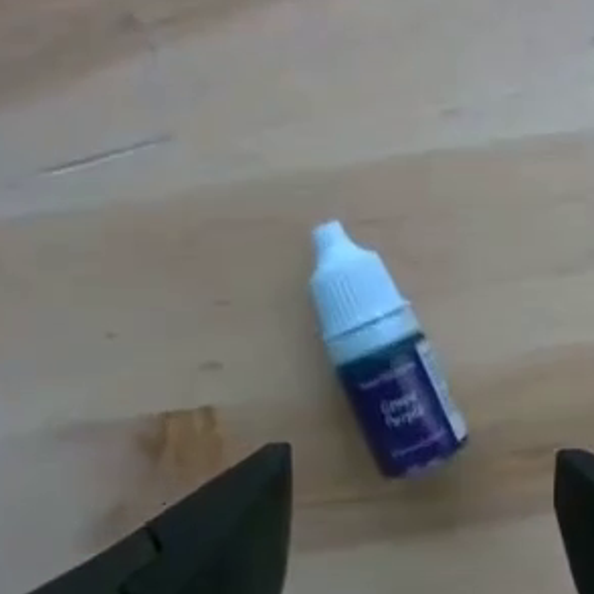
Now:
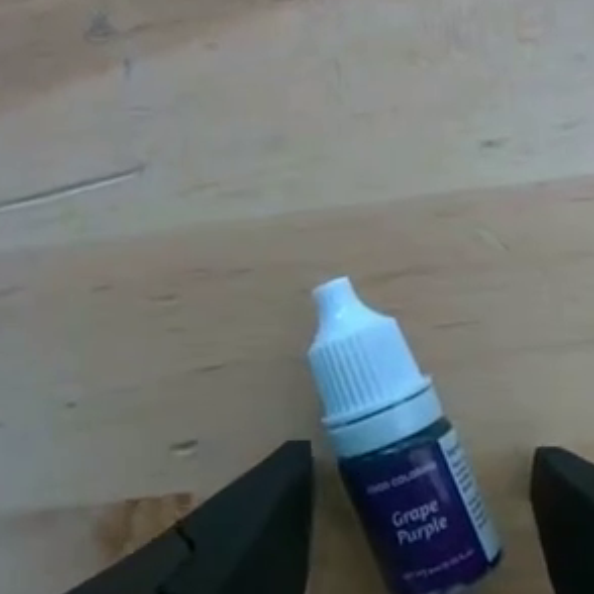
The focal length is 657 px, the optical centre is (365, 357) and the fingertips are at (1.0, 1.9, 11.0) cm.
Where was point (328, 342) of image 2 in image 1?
[324, 274]
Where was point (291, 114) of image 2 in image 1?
[290, 91]
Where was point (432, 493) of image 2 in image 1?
[412, 386]
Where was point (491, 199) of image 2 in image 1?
[453, 157]
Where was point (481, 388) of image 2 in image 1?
[449, 309]
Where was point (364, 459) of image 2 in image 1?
[356, 363]
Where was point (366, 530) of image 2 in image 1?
[359, 419]
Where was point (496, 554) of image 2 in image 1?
[464, 434]
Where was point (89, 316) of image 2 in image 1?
[128, 261]
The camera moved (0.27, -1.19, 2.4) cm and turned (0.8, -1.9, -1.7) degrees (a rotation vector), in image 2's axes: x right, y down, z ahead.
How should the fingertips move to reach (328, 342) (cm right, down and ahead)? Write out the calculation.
In image 1: (324, 274)
Lens distortion: small
With the camera's turn undone = (324, 274) rotated by (-0.8, 1.9, 1.7) degrees = (348, 283)
Disparity in y = 283 - 342 = -59 px
Pixels from centre = 283 - 357 = -74 px
Depth = (focal length * move down - pixels from centre * move ahead) / disparity = (657 * (-1.19) - (-74) * 2.4) / (-59) = (-781.83 - (-177.6)) / (-59) = -604.23 / (-59) = 10.2 cm
Right of the camera = (x - centre x) * depth / focal length = (328 - 365) * 10.2 / 657 = -0.6 cm
Down from the camera = (y - centre y) * depth / focal length = (342 - 357) * 10.2 / 657 = -0.2 cm
Offset = (right, down, depth) - fingertips = (-0.6, -0.2, 10.2) - (1.0, 1.9, 11.0) = (-1.6, -2.1, -0.8) cm
Between the fingers? no
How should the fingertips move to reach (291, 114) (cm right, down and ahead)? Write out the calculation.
In image 1: (290, 91)
Lens distortion: small
With the camera's turn undone = (290, 91) rotated by (-0.8, 1.9, 1.7) degrees = (320, 101)
Disparity in x = 320 - 291 = 29 px
Pixels from centre = 320 - 365 = -45 px
Depth = (focal length * move right - pixels from centre * move ahead) / disparity = (657 * 0.27 - (-45) * 2.4) / 29 = (177.39 - (-108)) / 29 = 285.39 / 29 = 9.8 cm
Right of the camera = (x - centre x) * depth / focal length = (291 - 365) * 9.8 / 657 = -1.1 cm
Down from the camera = (y - centre y) * depth / focal length = (114 - 357) * 9.8 / 657 = -3.6 cm
Offset = (right, down, depth) - fingertips = (-1.1, -3.6, 9.8) - (1.0, 1.9, 11.0) = (-2.1, -5.5, -1.2) cm
Between the fingers? no
